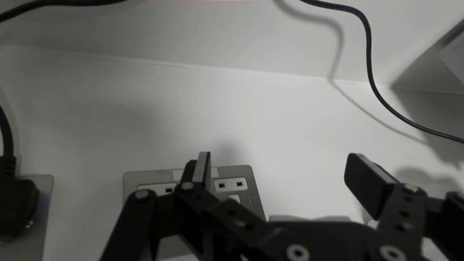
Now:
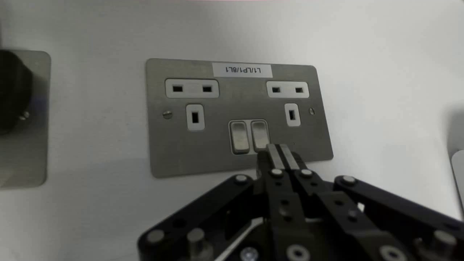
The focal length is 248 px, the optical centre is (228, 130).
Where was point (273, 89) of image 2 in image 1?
[219, 185]
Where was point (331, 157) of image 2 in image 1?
hidden
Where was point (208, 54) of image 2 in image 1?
[170, 164]
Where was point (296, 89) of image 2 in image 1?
[237, 183]
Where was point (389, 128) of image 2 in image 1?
[313, 207]
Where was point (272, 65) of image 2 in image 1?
[217, 167]
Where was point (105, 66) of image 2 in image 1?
[93, 181]
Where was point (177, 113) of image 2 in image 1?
hidden
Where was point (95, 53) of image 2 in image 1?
[87, 172]
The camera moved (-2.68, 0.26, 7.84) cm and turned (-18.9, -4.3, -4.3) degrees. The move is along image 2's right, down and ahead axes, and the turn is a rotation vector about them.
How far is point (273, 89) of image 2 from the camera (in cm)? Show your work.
In image 1: (219, 185)
Lens distortion: small
With the camera's turn undone = (219, 185) rotated by (18.9, 4.3, 4.3) degrees = (237, 102)
Shift in x = 237 - 273 = -36 px
Pixels from centre = 237 - 228 = 9 px
Depth = (focal length × move right - pixels from centre × move ahead) / shift = (248 × (-2.68) - 9 × 7.84) / (-36) = (-664.64 - 70.56) / (-36) = -735.2 / (-36) = 20.4 cm
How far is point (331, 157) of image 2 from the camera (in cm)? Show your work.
In image 1: hidden, so can't triangulate
Depth by eye ≈ 20.5 cm
